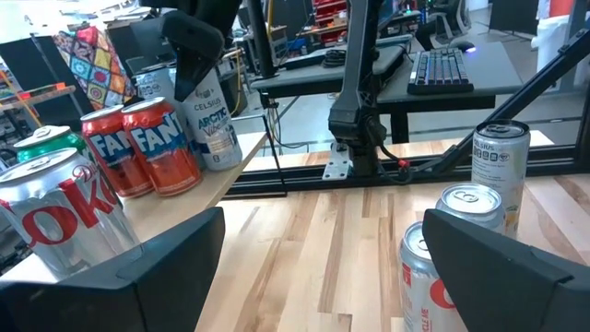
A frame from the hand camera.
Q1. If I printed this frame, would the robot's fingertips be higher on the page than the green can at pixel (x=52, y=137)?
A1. no

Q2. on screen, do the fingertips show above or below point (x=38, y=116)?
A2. below

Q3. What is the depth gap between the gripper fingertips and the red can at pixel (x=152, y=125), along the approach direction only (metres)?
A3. 0.256 metres

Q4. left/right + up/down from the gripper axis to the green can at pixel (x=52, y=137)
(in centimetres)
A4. left: 27.4 centimetres; down: 2.2 centimetres

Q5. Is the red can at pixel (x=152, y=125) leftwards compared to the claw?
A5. yes

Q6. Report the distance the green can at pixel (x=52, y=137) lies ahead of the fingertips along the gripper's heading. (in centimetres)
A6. 21.1 centimetres

